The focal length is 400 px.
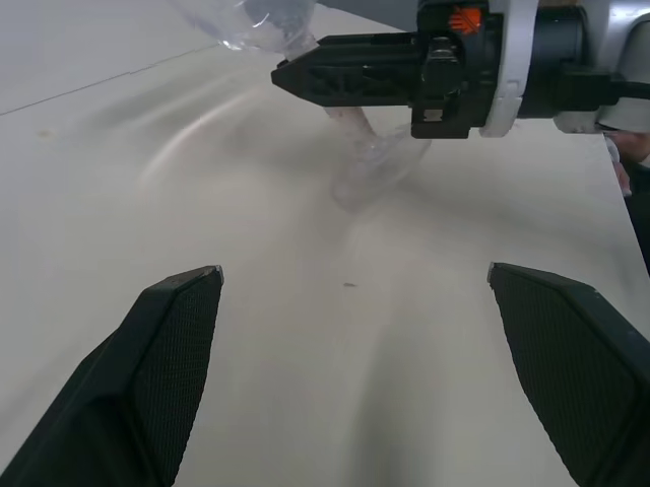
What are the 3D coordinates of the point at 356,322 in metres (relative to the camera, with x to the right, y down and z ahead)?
(0.014, 0.034, 0.179)

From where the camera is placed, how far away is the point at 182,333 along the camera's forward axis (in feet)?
0.25

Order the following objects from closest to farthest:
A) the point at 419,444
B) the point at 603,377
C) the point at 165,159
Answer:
the point at 603,377, the point at 419,444, the point at 165,159

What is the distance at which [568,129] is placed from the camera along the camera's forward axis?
7.13 inches

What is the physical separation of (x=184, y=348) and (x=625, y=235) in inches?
12.80

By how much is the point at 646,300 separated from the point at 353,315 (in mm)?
195

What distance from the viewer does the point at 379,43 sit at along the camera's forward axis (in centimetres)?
17.1

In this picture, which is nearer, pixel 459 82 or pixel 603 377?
pixel 603 377

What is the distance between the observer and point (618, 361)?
61 millimetres

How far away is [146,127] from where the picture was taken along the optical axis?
0.25 meters

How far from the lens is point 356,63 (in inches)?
6.71

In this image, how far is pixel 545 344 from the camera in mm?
78

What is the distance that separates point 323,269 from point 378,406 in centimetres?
7.0

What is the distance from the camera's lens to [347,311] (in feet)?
0.60

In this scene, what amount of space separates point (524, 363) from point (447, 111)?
0.12 metres

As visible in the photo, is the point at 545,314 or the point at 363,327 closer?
the point at 545,314

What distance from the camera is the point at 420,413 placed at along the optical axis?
15.5 cm

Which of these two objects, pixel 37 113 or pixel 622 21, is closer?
pixel 622 21

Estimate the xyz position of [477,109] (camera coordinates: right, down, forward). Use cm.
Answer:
(6.6, -5.9, 17.1)

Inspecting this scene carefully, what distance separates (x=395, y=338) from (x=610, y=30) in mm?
153

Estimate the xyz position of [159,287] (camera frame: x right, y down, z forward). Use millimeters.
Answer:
(-32, 8, 78)

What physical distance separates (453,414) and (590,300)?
0.337 ft

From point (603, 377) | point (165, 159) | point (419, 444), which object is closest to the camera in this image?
point (603, 377)
